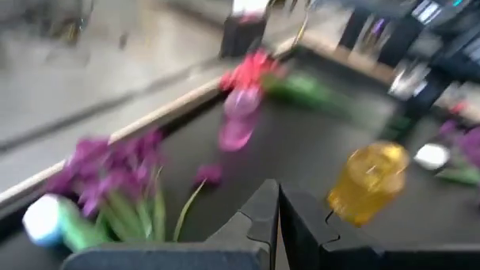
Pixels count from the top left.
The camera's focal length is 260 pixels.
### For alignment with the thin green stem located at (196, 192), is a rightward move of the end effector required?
no

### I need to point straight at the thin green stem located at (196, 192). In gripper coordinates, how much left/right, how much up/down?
Move 8.4 centimetres left and 10.7 centimetres down.

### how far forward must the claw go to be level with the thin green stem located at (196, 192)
About 17.9 centimetres along the axis.

